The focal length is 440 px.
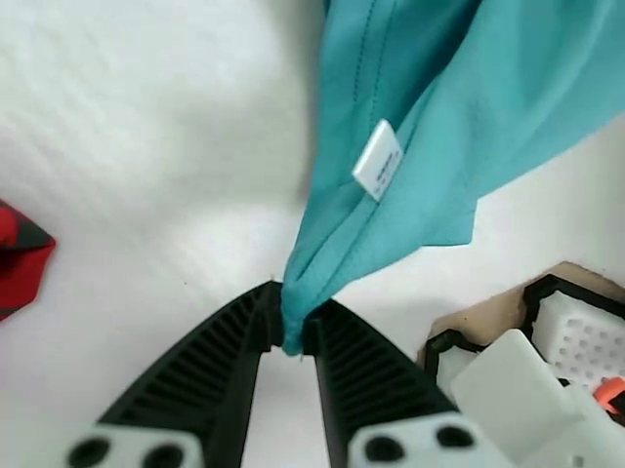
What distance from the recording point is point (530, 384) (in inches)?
7.59

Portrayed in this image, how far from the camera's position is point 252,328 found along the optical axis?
11.1 cm

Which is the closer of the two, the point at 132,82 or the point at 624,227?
the point at 132,82

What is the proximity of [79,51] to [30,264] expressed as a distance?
0.077 metres

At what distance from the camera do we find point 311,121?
0.156 m

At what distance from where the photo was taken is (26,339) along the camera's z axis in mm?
190

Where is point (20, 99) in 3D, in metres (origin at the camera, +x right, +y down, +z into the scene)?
(-0.090, -0.041, 0.142)

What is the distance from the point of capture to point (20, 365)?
197 millimetres

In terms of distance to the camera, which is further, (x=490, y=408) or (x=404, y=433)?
(x=490, y=408)

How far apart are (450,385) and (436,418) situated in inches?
5.78

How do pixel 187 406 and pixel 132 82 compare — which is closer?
pixel 187 406

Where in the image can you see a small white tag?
(379, 162)

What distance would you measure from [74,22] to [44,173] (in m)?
0.052

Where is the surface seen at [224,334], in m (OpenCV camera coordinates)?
(-0.019, 0.026, 0.108)

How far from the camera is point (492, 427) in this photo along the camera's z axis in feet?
0.628

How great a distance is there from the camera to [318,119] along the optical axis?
0.146 m

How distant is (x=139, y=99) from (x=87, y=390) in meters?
0.143

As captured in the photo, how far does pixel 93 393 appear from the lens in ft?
0.696
